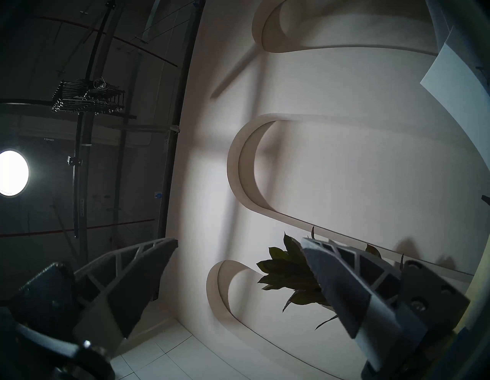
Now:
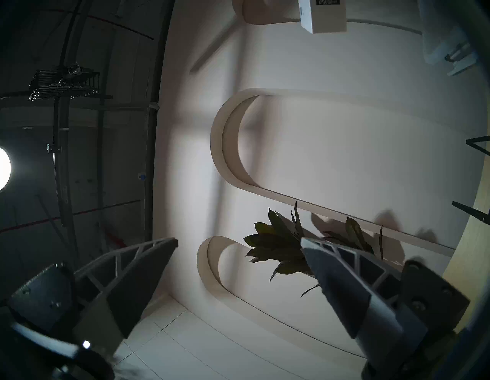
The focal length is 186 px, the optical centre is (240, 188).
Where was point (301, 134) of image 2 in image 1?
[318, 159]
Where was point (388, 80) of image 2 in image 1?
[406, 104]
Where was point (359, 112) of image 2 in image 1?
[377, 136]
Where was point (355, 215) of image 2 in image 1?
[376, 243]
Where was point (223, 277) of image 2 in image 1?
[233, 305]
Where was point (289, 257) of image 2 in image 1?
[305, 286]
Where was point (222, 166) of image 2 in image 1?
[237, 188]
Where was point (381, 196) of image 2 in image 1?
[402, 223]
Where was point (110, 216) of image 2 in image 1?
[124, 233]
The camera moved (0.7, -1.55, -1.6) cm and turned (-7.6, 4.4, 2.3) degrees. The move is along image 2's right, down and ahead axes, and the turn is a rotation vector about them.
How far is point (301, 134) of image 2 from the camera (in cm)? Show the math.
Same point in image 1: (318, 159)
Lens distortion: small
With the camera's turn undone = (318, 159) rotated by (7.6, -4.4, -2.3) degrees = (302, 131)
Shift in y = 131 - 134 = -3 px, too small to triangulate
Depth by eye ~ 142.4 cm
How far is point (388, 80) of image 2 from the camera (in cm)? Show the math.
Same point in image 1: (406, 104)
Lens distortion: too large to triangulate
Depth by eye ~ 92.2 cm
